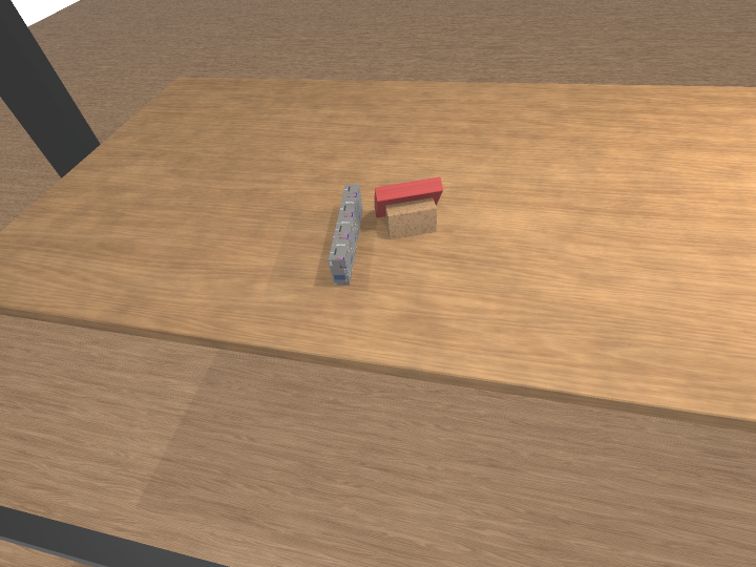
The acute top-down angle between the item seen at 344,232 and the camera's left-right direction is 85 degrees.
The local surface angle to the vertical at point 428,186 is 56 degrees.
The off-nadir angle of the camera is 42 degrees.
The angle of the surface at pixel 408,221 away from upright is 0 degrees.
